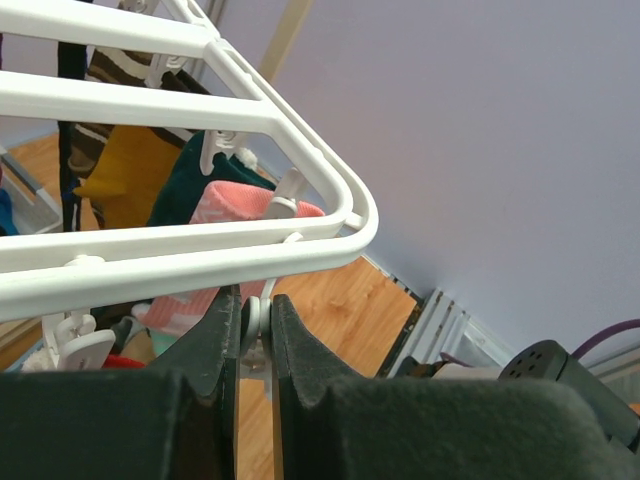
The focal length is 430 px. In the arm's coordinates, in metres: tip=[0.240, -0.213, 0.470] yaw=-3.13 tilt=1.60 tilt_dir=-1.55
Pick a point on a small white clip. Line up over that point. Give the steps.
Small white clip: at (253, 322)
Where the gripper would land: (257, 298)
Gap right in the image ≈ -0.005 m
Gap up in the image ≈ -0.017 m
Image right, in the arm's axes = (cos(yaw), sin(yaw)) = (cos(-3.13), sin(-3.13)) = (-1.000, -0.012)
Image up, in the arm's axes = (-sin(yaw), cos(yaw)) = (0.012, -1.000)
Move = gap right · image right + gap up · image up = -0.005 · (-1.000, -0.012) + (-0.017) · (0.012, -1.000) = (0.005, 0.017) m
Target = tip + move = (0.240, -0.213) + (0.005, 0.017) = (0.245, -0.196) m
Length of the move = √(0.005² + 0.017²) = 0.018 m
Lined up to begin with (within 0.02 m)? 0.018 < 0.02, so yes
